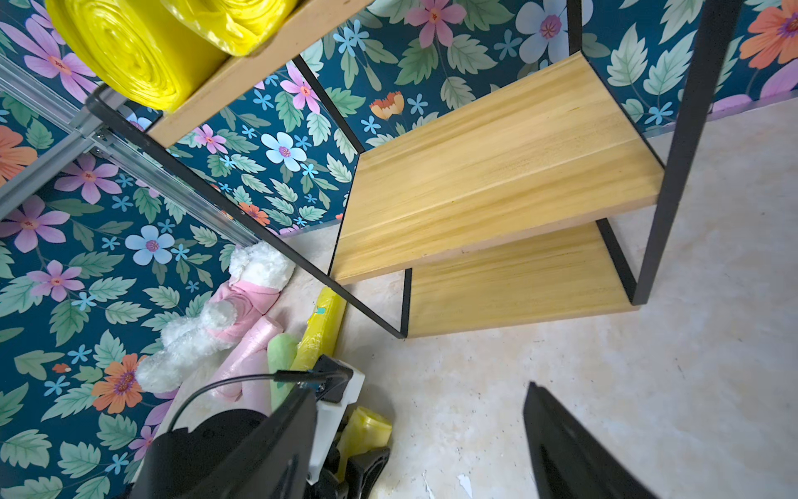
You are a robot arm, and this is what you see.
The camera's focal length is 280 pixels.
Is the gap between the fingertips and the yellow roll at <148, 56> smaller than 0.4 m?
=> Yes.
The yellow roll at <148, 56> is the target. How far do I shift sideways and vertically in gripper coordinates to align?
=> Left 0.131 m; up 0.103 m.
